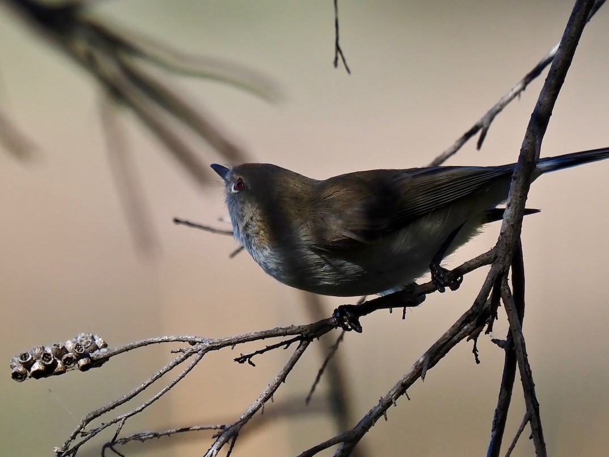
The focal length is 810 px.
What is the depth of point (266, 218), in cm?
23.9
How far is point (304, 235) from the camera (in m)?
0.23
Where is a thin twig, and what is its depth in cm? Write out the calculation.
Position in the image: (509, 358)
Edges: (494, 456), (521, 245)
Size in the image = sqrt((521 - 494)^2 + (456 - 245)^2) = 213 px
Actual size ≈ 4.8 cm
Depth = focal length * actual size / size in the image = 810 * 4.8 / 213 = 18.3 cm
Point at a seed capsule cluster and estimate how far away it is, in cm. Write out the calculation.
Position in the image: (60, 358)
Edges: (11, 369), (106, 347)
Size in the image = sqrt((106 - 11)^2 + (369 - 347)^2) = 98 px
Actual size ≈ 2.2 cm
Depth = focal length * actual size / size in the image = 810 * 2.2 / 98 = 18.2 cm
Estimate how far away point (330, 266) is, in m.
0.22
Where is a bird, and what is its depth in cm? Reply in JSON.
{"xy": [367, 220], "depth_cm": 22.8}
